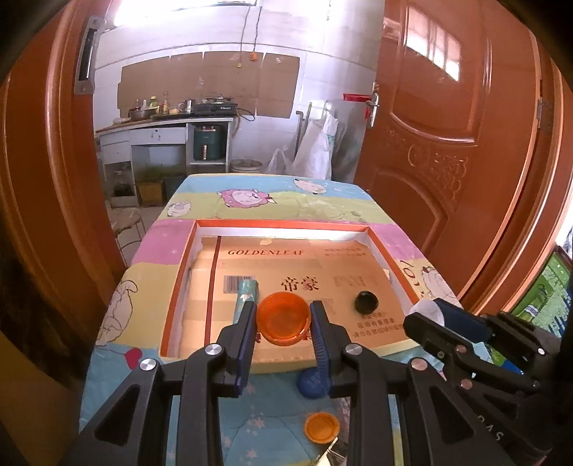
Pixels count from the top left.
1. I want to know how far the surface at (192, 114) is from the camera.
128.3 cm
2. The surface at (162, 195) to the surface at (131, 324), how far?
175.2 cm
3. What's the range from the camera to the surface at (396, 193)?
80.2 cm
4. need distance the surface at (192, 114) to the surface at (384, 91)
128.9 cm
